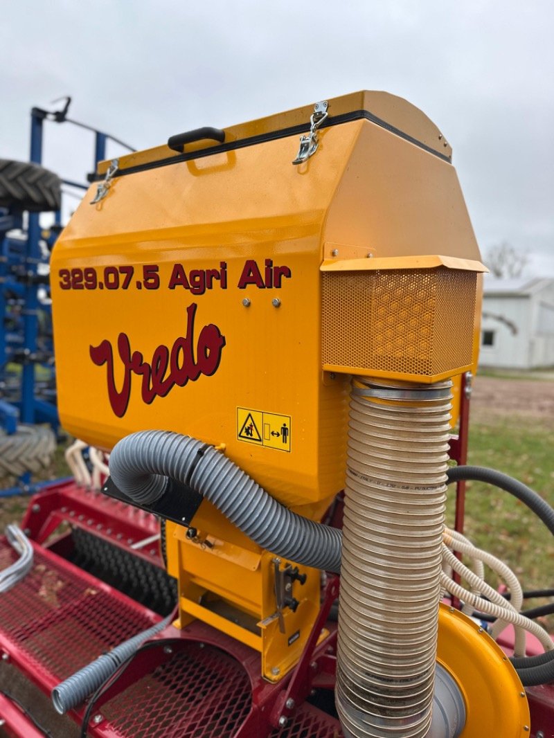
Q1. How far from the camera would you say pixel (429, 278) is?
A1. ~113 centimetres.

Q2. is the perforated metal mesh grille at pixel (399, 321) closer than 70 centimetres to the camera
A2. Nope.

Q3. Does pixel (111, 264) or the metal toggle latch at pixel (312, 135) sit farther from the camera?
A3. Pixel (111, 264).

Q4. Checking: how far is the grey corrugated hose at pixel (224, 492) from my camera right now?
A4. ~136 centimetres.

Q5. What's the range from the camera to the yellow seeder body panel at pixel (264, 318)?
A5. ~136 centimetres.

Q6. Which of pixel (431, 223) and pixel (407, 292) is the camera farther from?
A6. Pixel (431, 223).

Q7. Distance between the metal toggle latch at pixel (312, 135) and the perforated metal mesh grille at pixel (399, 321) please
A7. ~45 centimetres.

